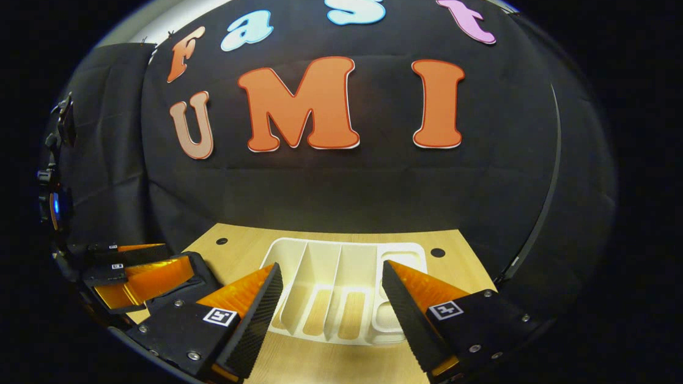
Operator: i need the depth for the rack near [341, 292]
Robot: 0.441 metres
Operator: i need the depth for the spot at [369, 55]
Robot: 0.403 metres
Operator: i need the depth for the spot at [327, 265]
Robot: 0.461 metres
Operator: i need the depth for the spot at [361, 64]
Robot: 0.421 metres
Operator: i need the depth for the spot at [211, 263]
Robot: 0.543 metres
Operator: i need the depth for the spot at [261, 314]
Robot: 0.085 metres
